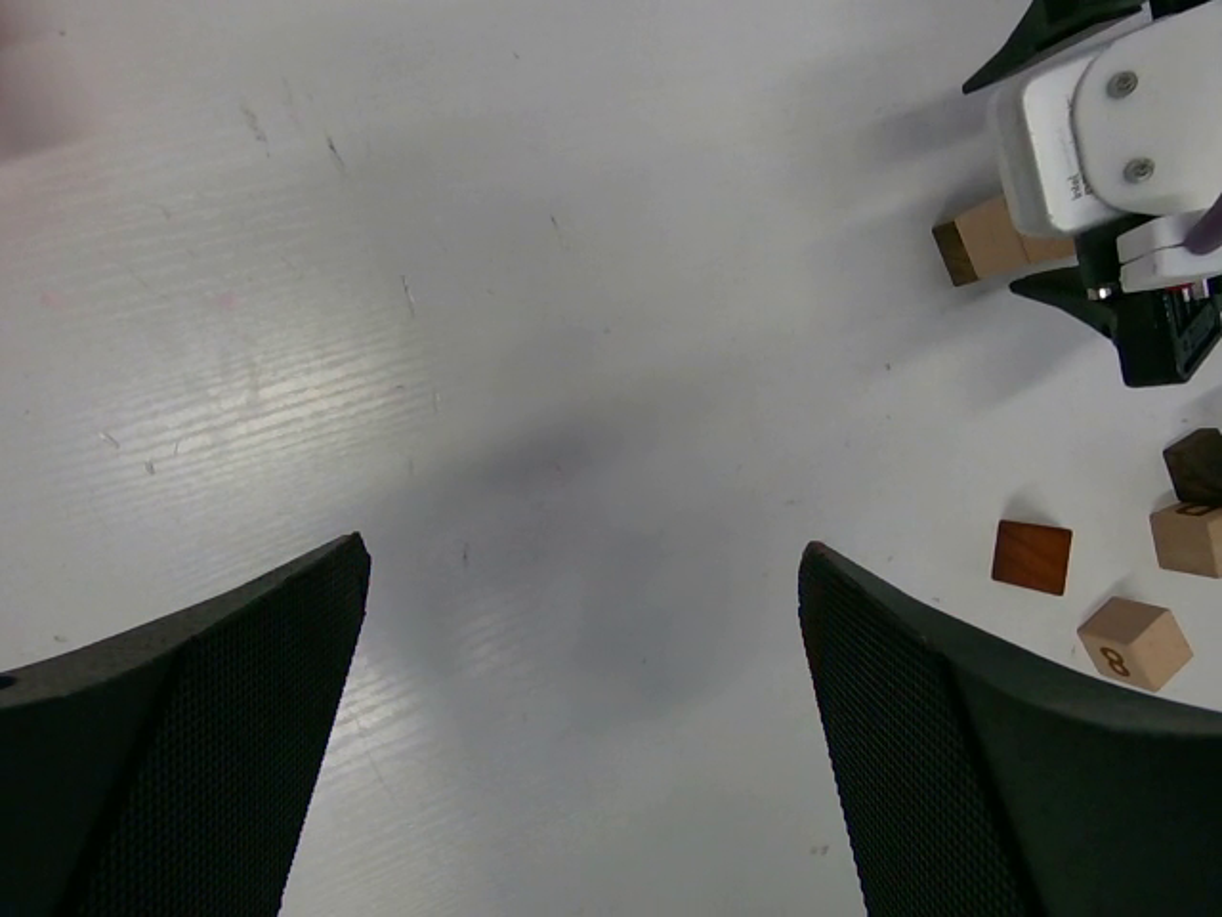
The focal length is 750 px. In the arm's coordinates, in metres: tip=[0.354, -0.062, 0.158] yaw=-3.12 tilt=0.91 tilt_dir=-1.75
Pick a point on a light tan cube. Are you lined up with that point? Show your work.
Light tan cube: pixel (1135, 640)
Where the gripper would land if it went straight down: (499, 508)
Error right in the picture: about 0.296 m
Error up in the picture: about -0.062 m
Picture right, in the arm's axes = (cos(yaw), sin(yaw)) = (cos(-3.12), sin(-3.12)) = (-1.000, -0.022)
Picture up, in the arm's axes = (-sin(yaw), cos(yaw)) = (0.022, -1.000)
Move = error right * picture right + error up * picture up = 0.296 * (-1.000, -0.022) + (-0.062) * (0.022, -1.000) = (-0.297, 0.055) m
Target = tip + move = (0.354, -0.062) + (-0.297, 0.055) = (0.057, -0.007) m
Distance to move = sqrt((-0.297)^2 + 0.055^2) = 0.302 m
Lined up (within 0.02 m)? 0.302 >= 0.02, so no
